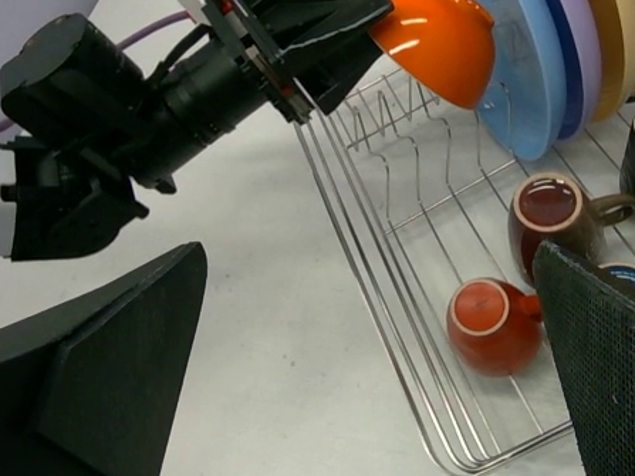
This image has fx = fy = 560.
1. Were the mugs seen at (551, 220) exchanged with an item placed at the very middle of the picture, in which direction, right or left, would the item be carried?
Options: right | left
right
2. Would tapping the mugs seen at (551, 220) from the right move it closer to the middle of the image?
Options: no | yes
yes
